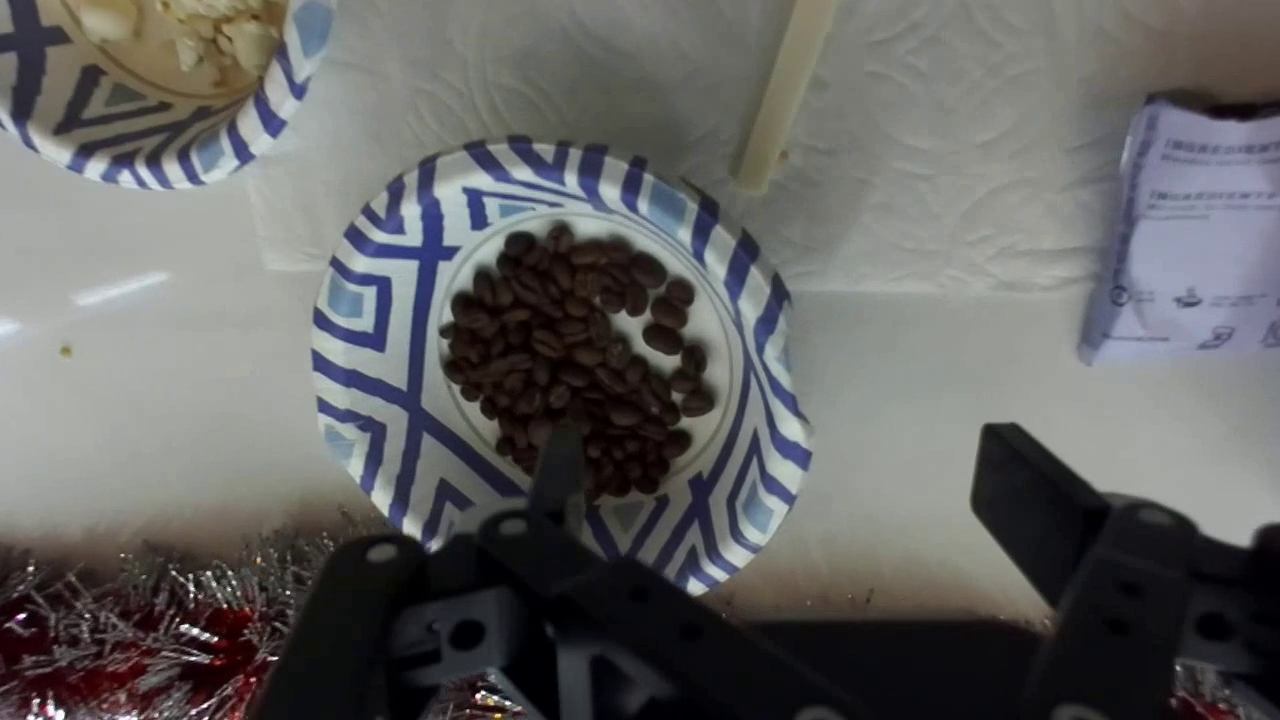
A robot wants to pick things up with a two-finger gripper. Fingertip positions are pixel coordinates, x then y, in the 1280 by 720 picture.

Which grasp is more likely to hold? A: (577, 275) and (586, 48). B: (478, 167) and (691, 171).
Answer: A

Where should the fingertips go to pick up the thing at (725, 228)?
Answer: [[366, 186], [482, 278]]

